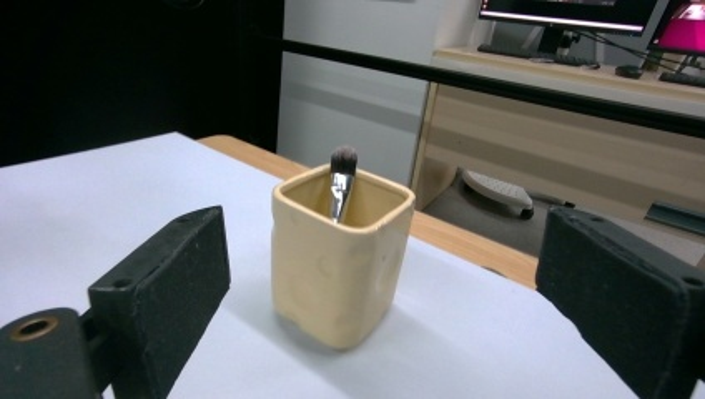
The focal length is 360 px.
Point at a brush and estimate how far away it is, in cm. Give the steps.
Position in the image: (343, 158)
Edge pixels: (344, 147), (344, 216)
Apparent size = 216 - 147 = 69 px
Real size: about 5.5 cm
Depth = focal length * real size / apparent size = 360 * 5.5 / 69 = 28.7 cm
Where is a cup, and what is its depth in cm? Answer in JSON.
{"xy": [336, 260], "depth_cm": 21.9}
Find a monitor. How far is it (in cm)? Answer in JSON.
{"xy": [621, 17], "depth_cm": 131.0}
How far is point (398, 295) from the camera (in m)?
0.323
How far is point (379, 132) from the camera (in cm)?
156.0
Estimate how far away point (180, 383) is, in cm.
22.9
